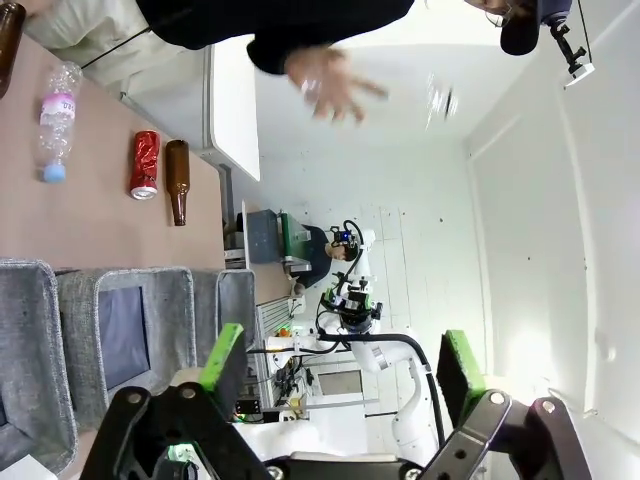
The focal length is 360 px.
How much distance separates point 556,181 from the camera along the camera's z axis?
1.98 meters

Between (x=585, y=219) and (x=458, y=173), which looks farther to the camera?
(x=458, y=173)

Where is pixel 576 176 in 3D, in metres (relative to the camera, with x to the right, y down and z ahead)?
(1.548, -0.415, 1.776)

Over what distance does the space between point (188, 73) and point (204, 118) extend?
65.9 centimetres

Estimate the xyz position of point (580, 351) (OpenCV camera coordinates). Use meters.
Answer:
(1.627, 0.663, 1.781)

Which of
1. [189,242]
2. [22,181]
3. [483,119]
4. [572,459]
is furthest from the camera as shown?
[483,119]

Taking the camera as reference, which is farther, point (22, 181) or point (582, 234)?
point (582, 234)

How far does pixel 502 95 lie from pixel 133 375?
9.575 feet

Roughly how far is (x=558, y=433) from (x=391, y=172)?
10.978 feet

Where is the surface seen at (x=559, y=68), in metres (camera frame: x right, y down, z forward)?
(1.504, -1.110, 1.727)

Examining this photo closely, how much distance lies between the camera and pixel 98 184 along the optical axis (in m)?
0.52

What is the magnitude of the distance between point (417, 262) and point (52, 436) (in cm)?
317.6

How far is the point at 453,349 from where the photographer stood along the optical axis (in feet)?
0.40

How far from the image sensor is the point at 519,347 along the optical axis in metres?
2.52

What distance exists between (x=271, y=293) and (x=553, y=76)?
2.36 metres

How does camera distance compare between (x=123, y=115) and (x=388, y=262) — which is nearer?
(x=123, y=115)

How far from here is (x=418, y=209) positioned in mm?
3252

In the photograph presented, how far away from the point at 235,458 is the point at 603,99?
7.262 ft

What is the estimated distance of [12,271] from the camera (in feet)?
0.92

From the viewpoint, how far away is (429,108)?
8.557 feet

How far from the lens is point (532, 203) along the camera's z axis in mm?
2294

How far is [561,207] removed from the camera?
196.1cm

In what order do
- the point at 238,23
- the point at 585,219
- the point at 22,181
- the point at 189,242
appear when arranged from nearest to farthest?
1. the point at 22,181
2. the point at 238,23
3. the point at 189,242
4. the point at 585,219
